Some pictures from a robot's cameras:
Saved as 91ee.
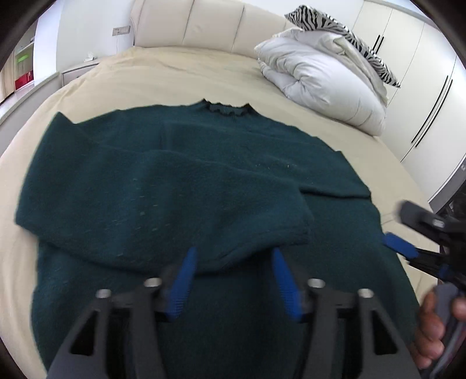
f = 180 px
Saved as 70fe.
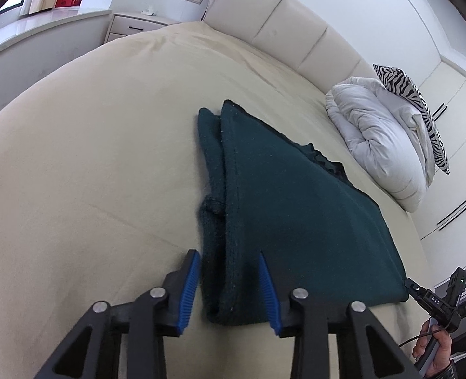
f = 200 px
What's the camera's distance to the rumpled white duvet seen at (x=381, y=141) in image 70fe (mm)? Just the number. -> 553
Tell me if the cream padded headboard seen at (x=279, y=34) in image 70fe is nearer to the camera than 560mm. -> no
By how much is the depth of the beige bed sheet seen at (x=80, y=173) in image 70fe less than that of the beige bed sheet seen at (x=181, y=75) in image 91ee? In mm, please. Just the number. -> 309
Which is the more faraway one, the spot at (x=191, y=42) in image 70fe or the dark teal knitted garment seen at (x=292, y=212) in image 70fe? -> spot at (x=191, y=42) in image 70fe
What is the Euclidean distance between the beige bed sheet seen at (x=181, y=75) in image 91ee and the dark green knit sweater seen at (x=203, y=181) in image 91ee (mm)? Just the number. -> 463
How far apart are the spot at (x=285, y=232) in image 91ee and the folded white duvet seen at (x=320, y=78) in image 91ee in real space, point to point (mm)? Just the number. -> 579
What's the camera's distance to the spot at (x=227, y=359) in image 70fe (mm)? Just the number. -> 92
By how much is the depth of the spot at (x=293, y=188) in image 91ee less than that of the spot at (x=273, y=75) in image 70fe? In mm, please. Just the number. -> 617
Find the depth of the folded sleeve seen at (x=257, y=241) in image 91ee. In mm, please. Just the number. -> 128
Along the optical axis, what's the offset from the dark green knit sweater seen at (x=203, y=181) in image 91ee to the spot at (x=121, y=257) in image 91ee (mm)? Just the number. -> -54
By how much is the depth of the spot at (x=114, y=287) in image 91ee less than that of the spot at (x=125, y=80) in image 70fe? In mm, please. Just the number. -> 113
